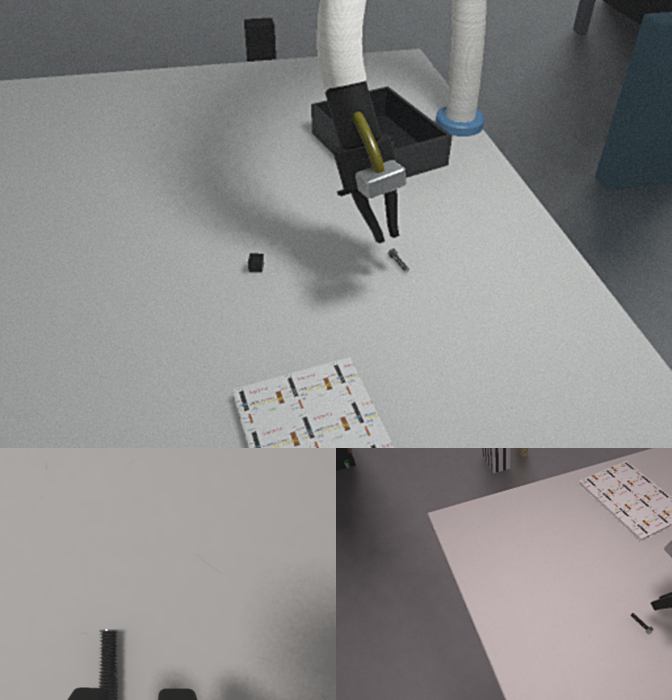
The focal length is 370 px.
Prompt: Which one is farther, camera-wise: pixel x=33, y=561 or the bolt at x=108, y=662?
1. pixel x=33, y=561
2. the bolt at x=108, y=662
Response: 1

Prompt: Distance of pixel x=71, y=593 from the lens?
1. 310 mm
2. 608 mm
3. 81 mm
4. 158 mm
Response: 4

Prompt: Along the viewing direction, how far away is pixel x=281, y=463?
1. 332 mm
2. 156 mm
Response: 2

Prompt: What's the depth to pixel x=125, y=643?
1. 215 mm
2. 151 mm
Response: 2

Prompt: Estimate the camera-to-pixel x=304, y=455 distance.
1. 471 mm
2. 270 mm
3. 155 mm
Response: 3

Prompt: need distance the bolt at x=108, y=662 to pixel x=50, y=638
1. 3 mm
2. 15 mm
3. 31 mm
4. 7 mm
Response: 3

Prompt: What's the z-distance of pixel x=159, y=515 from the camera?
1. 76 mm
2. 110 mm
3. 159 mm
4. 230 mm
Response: 3

